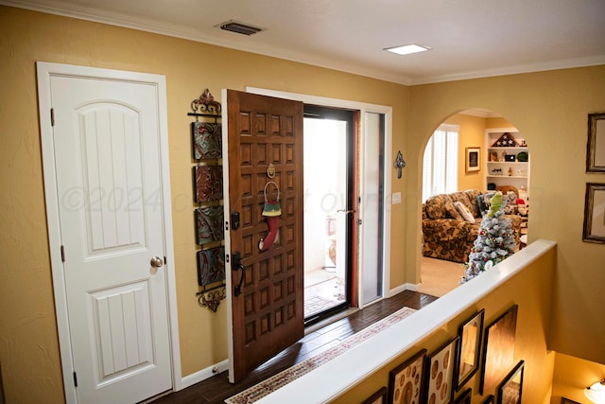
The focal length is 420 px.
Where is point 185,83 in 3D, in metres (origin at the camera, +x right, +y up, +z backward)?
(-0.78, 0.79, -2.78)

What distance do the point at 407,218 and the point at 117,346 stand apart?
11.4ft

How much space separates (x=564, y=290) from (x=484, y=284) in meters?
2.04

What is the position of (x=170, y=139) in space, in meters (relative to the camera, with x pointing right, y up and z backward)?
(-0.86, 0.41, -2.74)

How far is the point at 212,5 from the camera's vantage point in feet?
7.43

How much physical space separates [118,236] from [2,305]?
26.4 inches

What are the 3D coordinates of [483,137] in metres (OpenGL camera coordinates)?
(3.95, 1.40, -9.12)

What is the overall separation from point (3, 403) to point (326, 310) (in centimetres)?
275

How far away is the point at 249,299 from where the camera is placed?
3.07 meters

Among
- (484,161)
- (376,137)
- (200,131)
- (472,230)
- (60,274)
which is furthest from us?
(484,161)

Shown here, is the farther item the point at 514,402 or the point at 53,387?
the point at 514,402

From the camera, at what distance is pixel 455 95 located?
453 cm

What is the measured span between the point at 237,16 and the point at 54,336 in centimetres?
211

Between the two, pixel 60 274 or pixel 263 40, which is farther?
pixel 263 40

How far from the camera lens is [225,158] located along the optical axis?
277 cm

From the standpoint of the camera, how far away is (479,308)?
7.72 feet

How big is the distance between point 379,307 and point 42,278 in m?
3.25

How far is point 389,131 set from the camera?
181 inches

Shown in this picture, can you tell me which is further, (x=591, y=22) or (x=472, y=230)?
(x=472, y=230)

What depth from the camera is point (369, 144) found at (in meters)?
4.38

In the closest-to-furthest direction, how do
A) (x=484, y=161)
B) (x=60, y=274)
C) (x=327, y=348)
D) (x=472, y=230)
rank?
(x=60, y=274) → (x=327, y=348) → (x=472, y=230) → (x=484, y=161)

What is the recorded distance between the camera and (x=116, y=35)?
2.45 meters

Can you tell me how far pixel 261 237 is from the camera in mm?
3135
